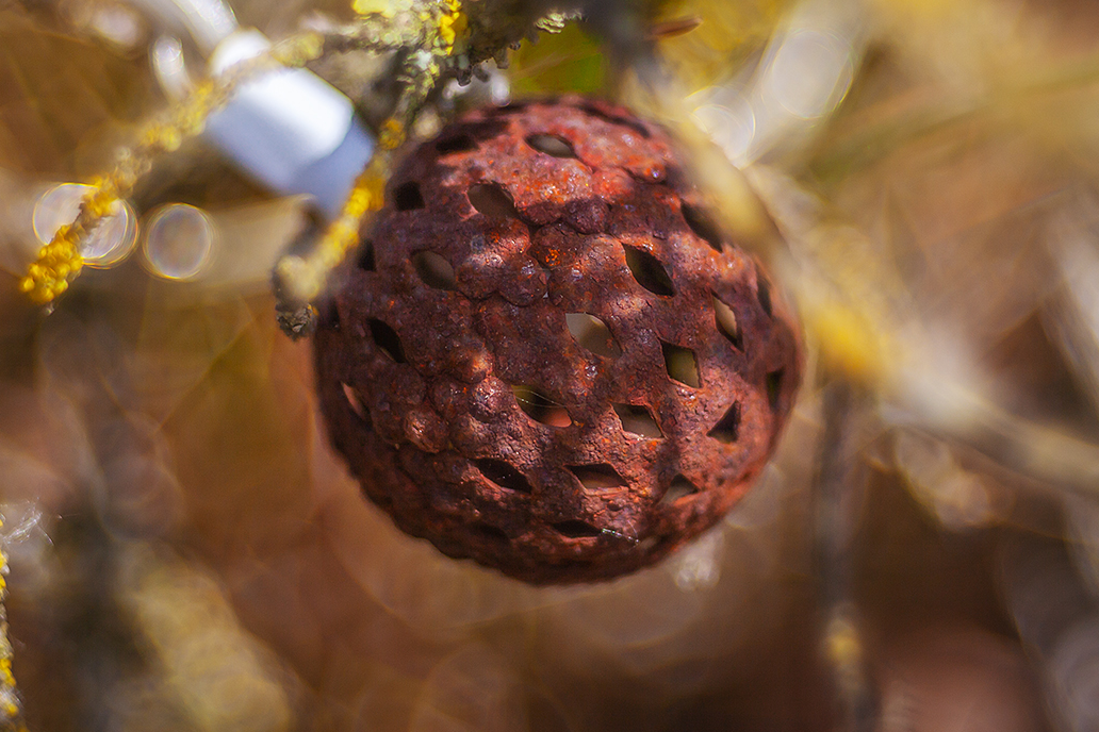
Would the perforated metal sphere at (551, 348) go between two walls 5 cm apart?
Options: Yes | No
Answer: Yes
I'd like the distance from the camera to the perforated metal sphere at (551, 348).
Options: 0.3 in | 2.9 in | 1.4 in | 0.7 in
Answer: 2.9 in
